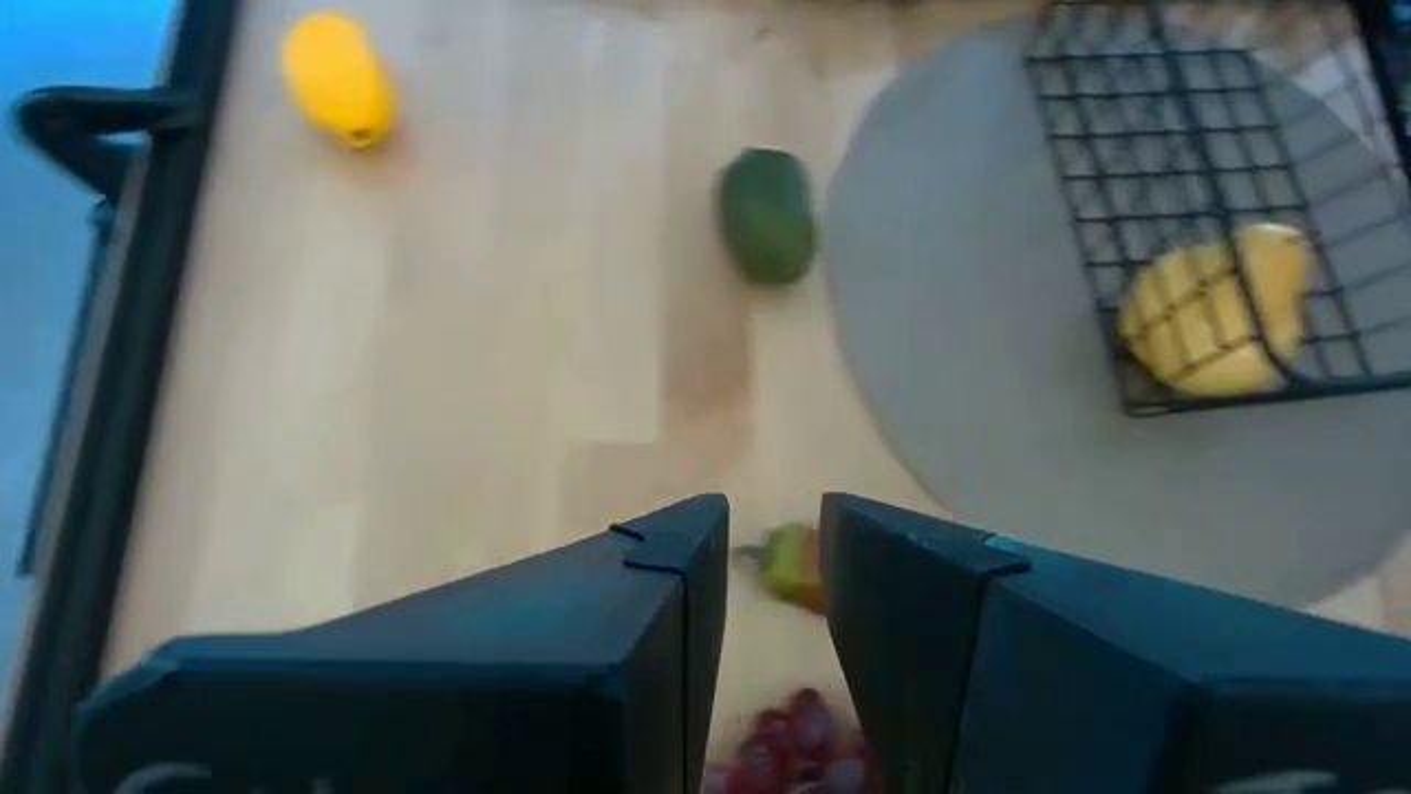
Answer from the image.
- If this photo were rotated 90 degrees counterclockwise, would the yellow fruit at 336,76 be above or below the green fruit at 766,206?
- Below
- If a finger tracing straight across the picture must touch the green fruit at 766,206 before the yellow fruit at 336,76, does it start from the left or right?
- Right
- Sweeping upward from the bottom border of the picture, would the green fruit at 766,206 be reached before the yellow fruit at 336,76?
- Yes
